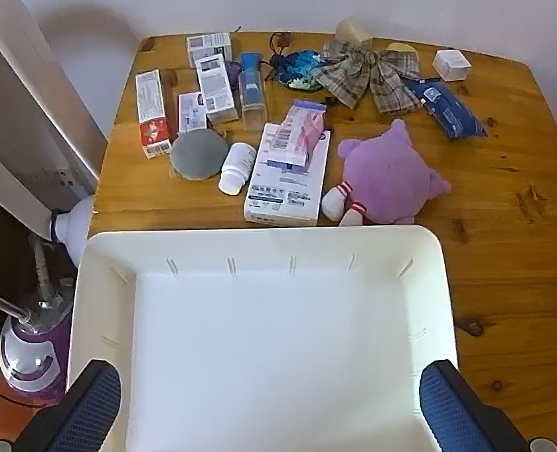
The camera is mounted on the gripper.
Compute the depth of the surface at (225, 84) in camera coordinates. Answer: 0.480 m
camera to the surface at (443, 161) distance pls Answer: 0.473 m
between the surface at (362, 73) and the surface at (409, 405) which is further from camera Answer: the surface at (362, 73)
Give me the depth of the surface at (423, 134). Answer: 0.490 m
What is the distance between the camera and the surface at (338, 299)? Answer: 0.382 m
